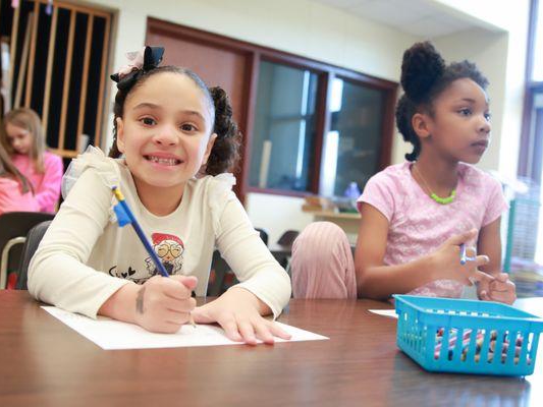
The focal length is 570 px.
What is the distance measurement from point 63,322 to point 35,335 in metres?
0.10

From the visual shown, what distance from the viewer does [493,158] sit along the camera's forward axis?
4903mm

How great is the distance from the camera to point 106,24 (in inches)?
164

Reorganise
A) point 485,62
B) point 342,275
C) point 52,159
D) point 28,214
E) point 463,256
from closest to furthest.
point 463,256 → point 342,275 → point 28,214 → point 52,159 → point 485,62

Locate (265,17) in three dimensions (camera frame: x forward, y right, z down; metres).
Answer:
(4.72, -0.05, -1.53)

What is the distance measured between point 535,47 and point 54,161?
13.5 ft

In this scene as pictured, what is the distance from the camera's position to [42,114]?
4141 millimetres

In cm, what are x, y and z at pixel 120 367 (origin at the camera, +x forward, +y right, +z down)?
(52, -14, 15)

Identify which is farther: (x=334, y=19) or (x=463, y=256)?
(x=334, y=19)

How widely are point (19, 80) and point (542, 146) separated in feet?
13.8

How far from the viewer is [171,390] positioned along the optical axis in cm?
46

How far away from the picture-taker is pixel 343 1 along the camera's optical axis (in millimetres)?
4893

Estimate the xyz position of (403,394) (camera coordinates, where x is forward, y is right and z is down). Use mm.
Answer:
(537, 124, 179)

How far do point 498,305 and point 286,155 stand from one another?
440 cm

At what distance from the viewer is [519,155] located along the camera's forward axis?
16.4ft

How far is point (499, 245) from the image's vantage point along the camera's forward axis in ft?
5.64

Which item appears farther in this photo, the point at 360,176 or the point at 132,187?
the point at 360,176

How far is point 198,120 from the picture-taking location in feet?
3.62

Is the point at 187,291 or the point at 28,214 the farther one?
the point at 28,214

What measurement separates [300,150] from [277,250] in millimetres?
2760

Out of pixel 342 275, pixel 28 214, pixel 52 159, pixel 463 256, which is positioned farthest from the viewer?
pixel 52 159

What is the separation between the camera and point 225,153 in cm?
138

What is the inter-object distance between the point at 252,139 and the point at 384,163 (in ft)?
4.89
